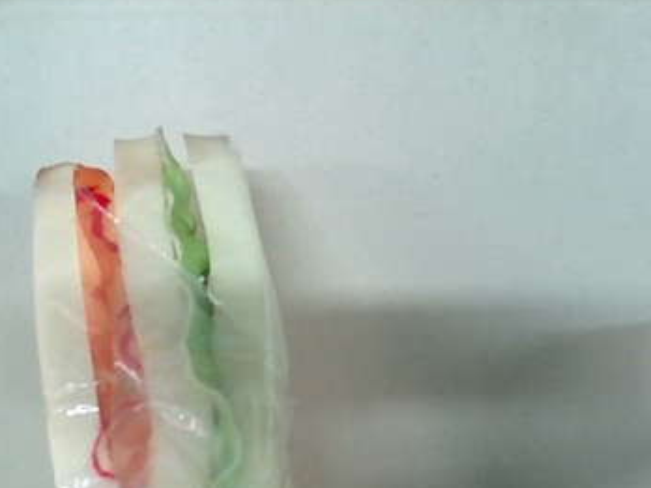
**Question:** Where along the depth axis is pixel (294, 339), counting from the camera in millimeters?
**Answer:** 217 mm

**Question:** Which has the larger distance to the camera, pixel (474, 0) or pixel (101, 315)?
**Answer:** pixel (474, 0)

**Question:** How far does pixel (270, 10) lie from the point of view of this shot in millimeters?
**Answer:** 210 mm

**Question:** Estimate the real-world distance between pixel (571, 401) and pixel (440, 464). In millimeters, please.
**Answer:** 44 mm

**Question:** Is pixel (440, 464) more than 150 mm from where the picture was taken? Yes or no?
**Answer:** yes

